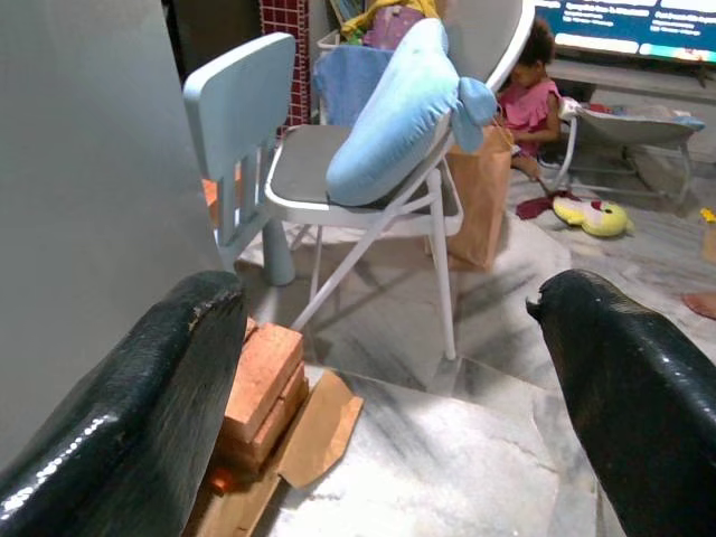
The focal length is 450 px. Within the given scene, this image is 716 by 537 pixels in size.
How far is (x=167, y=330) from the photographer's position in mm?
68

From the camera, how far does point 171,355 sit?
0.065 metres

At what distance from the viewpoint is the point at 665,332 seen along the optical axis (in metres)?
0.070

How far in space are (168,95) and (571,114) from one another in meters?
1.462

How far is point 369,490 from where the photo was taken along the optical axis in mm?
833

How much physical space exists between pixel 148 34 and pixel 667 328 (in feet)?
1.707

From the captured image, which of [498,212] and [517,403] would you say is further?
[498,212]

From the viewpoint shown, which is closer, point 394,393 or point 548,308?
point 548,308

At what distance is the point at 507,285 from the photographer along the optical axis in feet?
4.188

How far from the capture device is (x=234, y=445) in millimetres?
777

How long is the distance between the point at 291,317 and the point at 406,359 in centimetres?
31.2

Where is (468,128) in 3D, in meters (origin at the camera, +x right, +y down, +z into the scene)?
(0.165, -0.203, 0.677)

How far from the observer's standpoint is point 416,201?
0.780 m

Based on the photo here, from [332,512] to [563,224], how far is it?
1.188 m

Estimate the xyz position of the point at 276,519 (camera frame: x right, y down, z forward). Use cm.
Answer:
(-14.1, 44.7, 79.1)

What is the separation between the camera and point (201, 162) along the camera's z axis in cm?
73.3

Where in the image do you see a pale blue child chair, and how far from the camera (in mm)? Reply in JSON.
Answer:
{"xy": [241, 101], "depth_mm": 787}

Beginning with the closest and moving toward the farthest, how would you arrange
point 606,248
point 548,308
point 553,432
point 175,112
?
point 548,308
point 175,112
point 553,432
point 606,248
